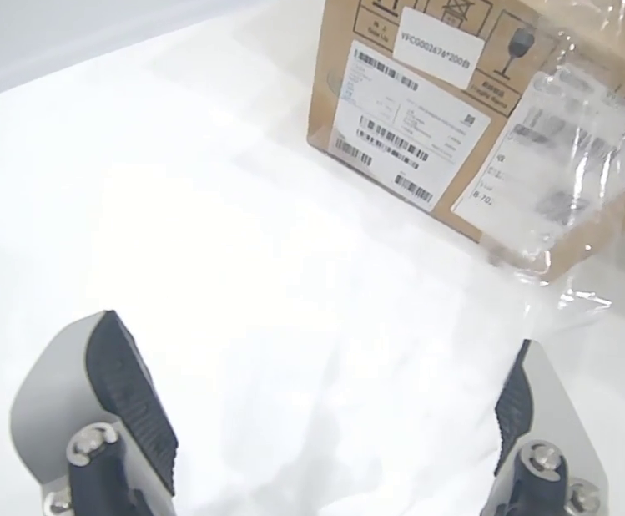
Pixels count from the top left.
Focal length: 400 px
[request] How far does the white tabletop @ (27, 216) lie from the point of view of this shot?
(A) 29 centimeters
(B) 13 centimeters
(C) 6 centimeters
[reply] A
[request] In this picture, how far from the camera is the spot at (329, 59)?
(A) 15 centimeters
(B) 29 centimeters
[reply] B
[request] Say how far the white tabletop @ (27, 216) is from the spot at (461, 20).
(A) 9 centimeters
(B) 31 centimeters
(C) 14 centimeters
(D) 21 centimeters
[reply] B
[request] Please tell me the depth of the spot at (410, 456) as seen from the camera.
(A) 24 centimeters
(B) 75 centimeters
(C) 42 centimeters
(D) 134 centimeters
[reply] A
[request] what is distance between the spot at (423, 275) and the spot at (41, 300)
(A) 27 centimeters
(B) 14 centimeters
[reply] A
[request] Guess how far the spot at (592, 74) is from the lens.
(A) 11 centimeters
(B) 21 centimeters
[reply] B
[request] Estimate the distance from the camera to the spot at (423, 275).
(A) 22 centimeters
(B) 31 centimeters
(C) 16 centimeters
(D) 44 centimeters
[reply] B
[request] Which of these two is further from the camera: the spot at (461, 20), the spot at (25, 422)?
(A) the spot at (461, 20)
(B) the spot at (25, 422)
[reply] A
